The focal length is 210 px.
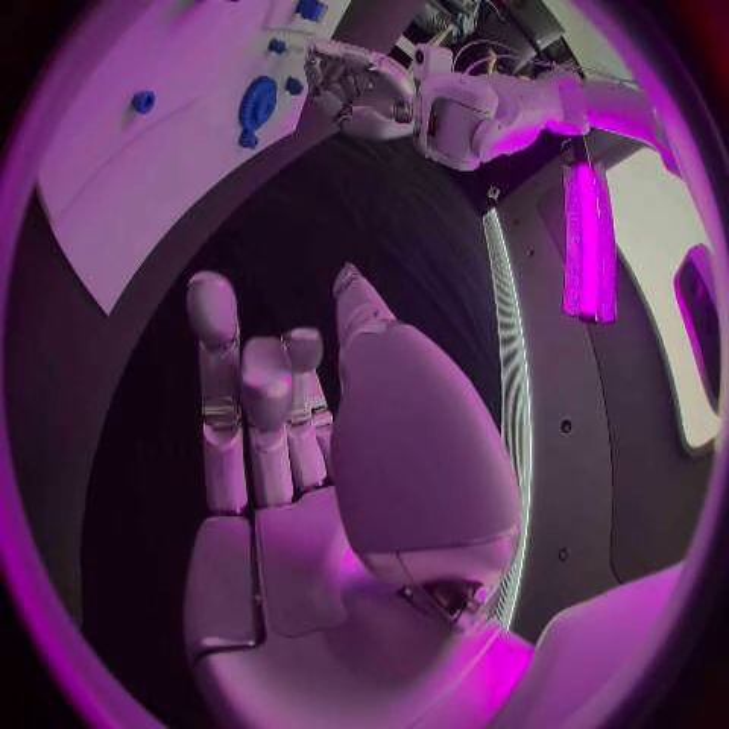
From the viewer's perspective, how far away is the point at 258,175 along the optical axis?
282mm

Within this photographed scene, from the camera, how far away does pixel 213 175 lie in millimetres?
171

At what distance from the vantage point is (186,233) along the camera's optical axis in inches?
7.31

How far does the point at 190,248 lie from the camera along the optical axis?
0.696ft

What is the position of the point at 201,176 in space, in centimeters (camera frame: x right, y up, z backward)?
(-17.8, 17.0, -15.3)

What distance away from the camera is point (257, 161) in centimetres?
25.0

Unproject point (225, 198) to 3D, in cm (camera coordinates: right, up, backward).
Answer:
(-19.9, 19.9, -23.0)

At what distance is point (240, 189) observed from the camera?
0.837 ft

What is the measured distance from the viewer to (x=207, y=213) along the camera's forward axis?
0.21m

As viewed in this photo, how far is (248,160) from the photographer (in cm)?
22.4

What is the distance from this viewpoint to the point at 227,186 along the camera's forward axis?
8.47 inches
